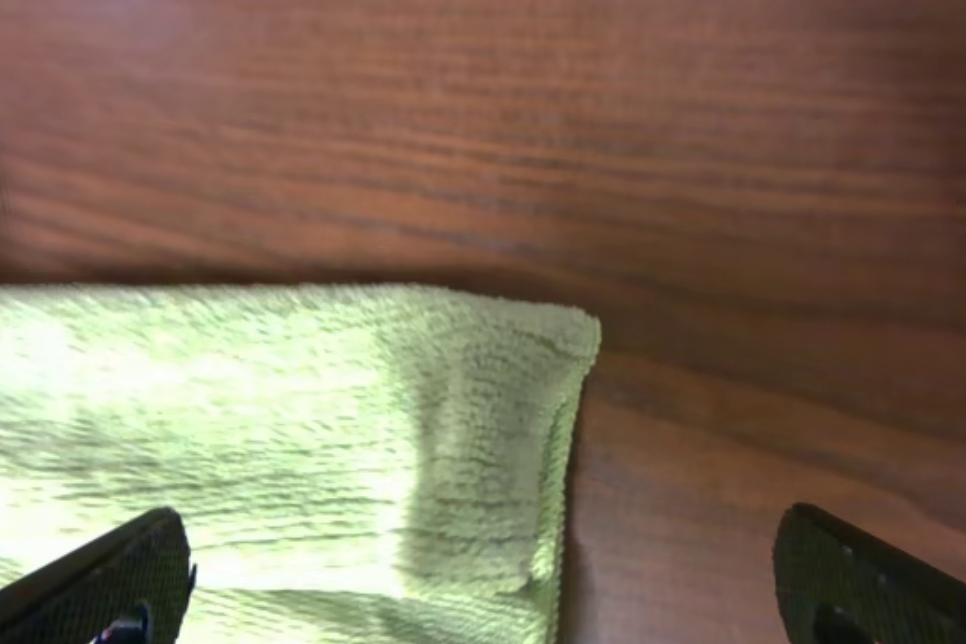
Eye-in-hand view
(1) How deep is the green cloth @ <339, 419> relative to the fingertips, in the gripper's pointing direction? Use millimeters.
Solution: 61
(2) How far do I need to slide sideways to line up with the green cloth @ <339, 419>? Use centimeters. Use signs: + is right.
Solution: -3.5
